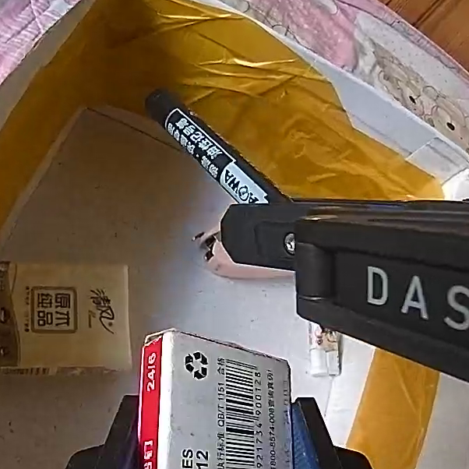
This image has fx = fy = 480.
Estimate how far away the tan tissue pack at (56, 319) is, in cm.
24.2
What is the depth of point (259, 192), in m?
0.155
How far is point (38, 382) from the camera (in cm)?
23.5
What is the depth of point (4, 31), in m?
0.296
